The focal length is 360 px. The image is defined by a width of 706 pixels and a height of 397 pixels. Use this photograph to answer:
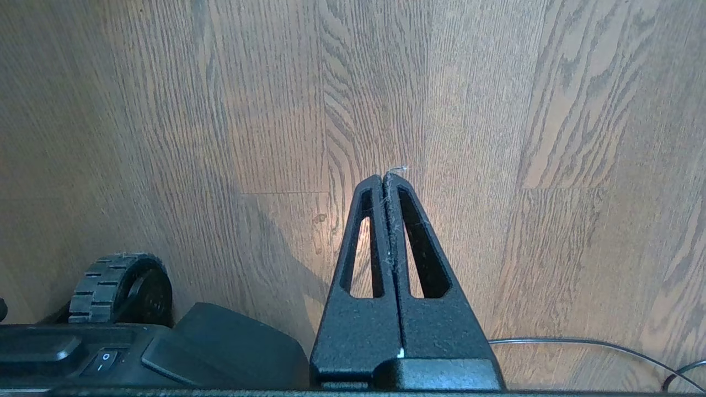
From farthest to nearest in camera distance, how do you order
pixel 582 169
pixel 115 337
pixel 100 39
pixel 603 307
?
1. pixel 603 307
2. pixel 582 169
3. pixel 100 39
4. pixel 115 337

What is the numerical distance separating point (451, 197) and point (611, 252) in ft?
0.837

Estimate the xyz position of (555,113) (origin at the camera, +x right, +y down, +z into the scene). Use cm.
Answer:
(24.4, -10.7, 42.9)

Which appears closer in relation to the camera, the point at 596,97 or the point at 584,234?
the point at 596,97

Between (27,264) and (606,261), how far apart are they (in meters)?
0.872

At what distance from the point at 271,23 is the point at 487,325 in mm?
528

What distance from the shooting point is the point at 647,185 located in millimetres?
468

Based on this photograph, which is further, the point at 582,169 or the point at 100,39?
the point at 582,169

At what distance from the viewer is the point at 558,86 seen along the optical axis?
1.369 ft

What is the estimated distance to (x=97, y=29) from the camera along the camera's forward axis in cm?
40.6

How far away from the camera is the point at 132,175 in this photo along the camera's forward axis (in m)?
0.482

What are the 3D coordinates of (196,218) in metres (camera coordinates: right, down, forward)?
(-0.225, 0.024, 0.506)

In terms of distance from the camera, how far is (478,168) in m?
0.459

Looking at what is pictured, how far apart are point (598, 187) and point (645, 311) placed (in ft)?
0.818

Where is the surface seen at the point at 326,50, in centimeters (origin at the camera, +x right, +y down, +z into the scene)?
(-3.1, -17.4, 41.0)

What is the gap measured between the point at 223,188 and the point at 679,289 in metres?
0.694

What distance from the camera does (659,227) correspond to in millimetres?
495

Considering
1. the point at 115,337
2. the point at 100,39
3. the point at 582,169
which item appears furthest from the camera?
the point at 582,169

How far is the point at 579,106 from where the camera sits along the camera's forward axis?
42.6 cm

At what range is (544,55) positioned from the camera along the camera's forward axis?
404 millimetres

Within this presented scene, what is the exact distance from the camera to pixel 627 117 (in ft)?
1.415

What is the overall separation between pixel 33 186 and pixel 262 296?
0.352m

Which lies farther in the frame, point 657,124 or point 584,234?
point 584,234
